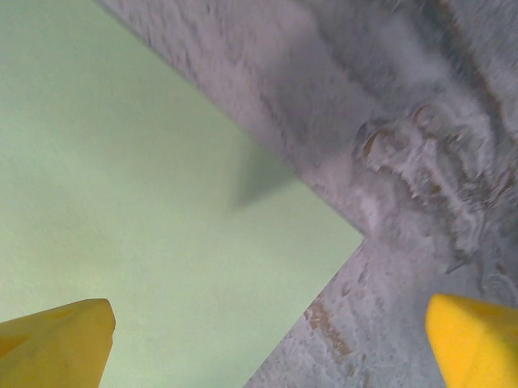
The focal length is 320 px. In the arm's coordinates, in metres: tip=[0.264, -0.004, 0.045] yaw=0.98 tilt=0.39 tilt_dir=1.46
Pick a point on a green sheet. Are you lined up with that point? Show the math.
Green sheet: pixel (125, 177)
Going straight down, the gripper lands at: (237, 262)
Error right in the picture ≈ -0.036 m
Error up in the picture ≈ 0.037 m
Picture right, in the arm's axes = (cos(yaw), sin(yaw)) = (cos(0.98), sin(0.98)) = (0.557, 0.830)
Picture up, in the arm's axes = (-sin(yaw), cos(yaw)) = (-0.830, 0.557)
Move = error right × picture right + error up × picture up = -0.036 × (0.557, 0.830) + 0.037 × (-0.830, 0.557) = (-0.051, -0.009) m
Goal = tip + move = (0.264, -0.004) + (-0.051, -0.009) = (0.213, -0.013) m
Distance to move = √((-0.051)² + (-0.009)²) = 0.052 m
Lined up (within 0.02 m)? 0.052 ≥ 0.02, so no
